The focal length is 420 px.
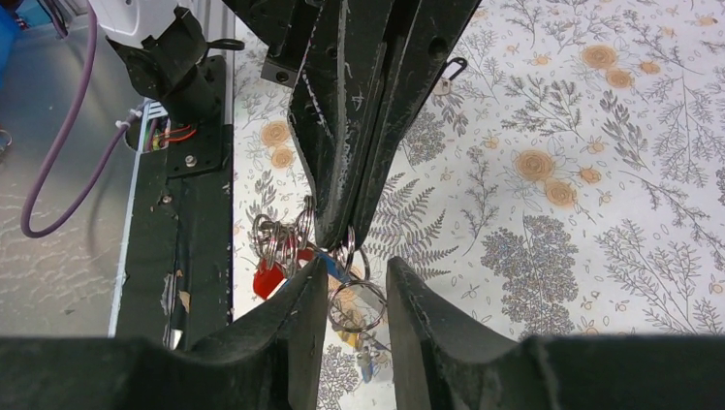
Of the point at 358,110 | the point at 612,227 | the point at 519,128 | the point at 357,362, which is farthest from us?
the point at 519,128

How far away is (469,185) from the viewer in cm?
44.9

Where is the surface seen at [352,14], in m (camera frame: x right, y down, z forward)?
(-0.004, -0.066, 0.146)

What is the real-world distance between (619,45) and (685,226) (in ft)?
0.814

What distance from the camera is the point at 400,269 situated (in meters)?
0.125

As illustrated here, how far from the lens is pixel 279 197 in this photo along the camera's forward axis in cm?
47.6

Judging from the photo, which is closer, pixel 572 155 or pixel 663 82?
pixel 572 155

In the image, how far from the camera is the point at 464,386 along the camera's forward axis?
4.7 cm

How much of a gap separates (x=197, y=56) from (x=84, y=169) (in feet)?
0.735

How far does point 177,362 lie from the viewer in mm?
37

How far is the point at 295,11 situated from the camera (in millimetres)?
184

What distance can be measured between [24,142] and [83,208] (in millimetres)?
177

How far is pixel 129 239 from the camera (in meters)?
0.472

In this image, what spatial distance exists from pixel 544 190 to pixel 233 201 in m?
0.342

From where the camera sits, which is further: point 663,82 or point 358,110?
point 663,82

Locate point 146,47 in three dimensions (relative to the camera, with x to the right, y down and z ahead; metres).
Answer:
(-0.213, -0.156, 0.413)

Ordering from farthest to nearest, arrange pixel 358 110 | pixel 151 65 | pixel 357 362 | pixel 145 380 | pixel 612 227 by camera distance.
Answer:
pixel 151 65, pixel 612 227, pixel 357 362, pixel 358 110, pixel 145 380

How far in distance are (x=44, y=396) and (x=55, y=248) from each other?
564 mm

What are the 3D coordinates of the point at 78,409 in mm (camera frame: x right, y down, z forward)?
(-21, 15, 30)

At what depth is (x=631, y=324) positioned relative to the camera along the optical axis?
1.182ft

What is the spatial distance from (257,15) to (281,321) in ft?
0.809

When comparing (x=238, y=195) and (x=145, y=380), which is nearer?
(x=145, y=380)

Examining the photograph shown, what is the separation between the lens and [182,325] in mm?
416
